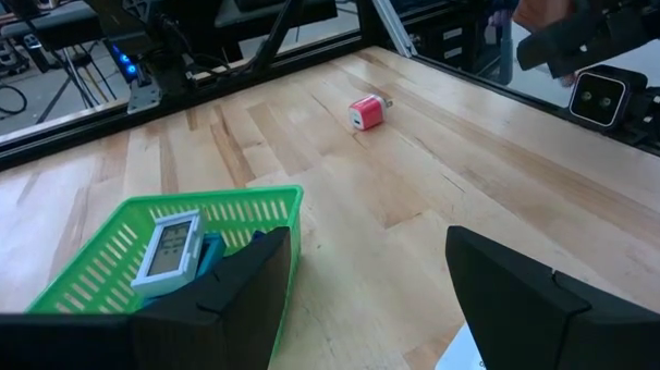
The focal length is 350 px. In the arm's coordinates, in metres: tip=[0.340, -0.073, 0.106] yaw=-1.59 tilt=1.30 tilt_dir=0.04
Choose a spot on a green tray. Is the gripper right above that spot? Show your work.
Green tray: pixel (89, 288)
Spot straight below the gripper: below the picture
Offset right in the picture ≈ -0.196 m
Offset up in the picture ≈ 0.068 m
Picture right, in the arm's axes = (cos(yaw), sin(yaw)) = (cos(-1.59), sin(-1.59)) = (-0.019, -1.000)
Picture up, in the arm's axes = (-sin(yaw), cos(yaw)) = (1.000, -0.019)
Move = offset right · picture right + offset up · picture up = -0.196 · (-0.019, -1.000) + 0.068 · (1.000, -0.019) = (0.072, 0.195) m
Goal = tip + move = (0.340, -0.073) + (0.072, 0.195) = (0.412, 0.122) m
Length of the move = √(0.072² + 0.195²) = 0.208 m
Lined up (within 0.02 m)? 0.208 ≥ 0.02, so no
